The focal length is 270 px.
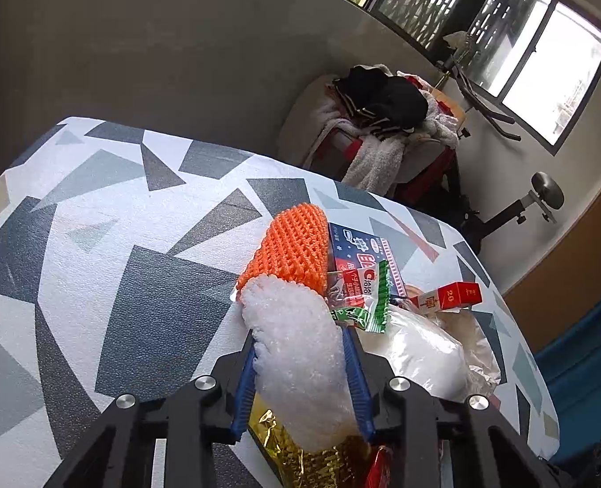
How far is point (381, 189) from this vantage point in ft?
2.978

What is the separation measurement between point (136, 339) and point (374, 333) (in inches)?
7.09

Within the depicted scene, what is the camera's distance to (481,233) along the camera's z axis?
113.2cm

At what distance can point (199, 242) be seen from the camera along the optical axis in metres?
0.273

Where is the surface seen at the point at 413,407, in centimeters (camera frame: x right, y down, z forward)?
(3.2, 4.6, 6.3)

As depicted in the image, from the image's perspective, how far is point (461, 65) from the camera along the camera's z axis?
1.363 metres

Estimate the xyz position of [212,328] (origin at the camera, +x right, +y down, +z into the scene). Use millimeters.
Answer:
(-74, 70, 212)

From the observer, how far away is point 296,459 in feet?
0.435

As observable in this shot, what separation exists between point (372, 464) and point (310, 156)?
42.57 inches

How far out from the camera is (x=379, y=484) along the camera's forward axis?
118mm

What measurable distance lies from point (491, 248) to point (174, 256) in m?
1.561

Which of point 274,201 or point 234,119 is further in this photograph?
point 234,119

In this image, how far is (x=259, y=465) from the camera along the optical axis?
0.144 m

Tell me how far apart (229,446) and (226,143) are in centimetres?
116.6

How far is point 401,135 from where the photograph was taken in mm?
865

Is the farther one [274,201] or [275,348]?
[274,201]

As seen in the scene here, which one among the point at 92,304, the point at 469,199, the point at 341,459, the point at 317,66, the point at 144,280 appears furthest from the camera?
the point at 469,199

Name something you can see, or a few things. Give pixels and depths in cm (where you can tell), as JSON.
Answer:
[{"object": "blue box", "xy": [361, 252], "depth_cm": 27.2}, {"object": "green-and-white wrapper", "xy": [372, 296], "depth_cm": 19.8}, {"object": "orange foam net", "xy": [294, 248]}]
